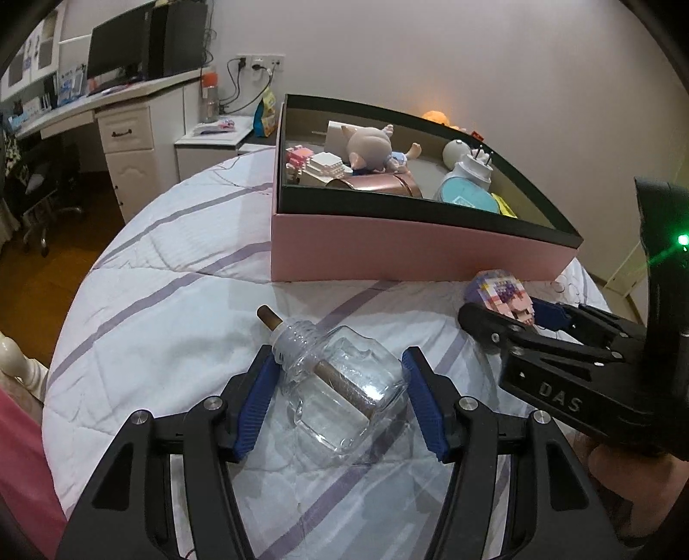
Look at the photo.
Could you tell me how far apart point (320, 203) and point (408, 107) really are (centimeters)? about 131.5 centimetres
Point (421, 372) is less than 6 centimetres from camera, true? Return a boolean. false
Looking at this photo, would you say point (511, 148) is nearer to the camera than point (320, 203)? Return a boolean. false
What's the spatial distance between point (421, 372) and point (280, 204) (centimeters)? about 9.1 centimetres
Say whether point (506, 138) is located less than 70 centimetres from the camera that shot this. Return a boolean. false
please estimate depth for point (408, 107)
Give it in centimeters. about 107.2 centimetres
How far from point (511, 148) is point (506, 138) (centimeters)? about 7.8 centimetres
